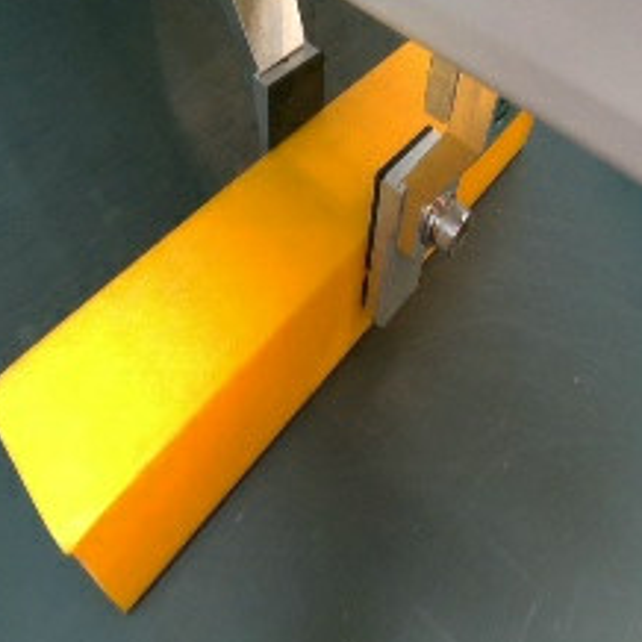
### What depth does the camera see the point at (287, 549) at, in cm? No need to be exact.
Estimated at 12 centimetres.

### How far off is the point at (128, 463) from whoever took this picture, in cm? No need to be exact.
Close to 9 centimetres.

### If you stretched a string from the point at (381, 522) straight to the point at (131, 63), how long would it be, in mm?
It comes to 141 millimetres.

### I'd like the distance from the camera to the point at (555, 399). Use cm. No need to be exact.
Roughly 14 centimetres.

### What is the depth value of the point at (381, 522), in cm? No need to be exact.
Looks like 12 centimetres.

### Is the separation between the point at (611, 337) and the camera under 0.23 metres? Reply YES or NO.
YES

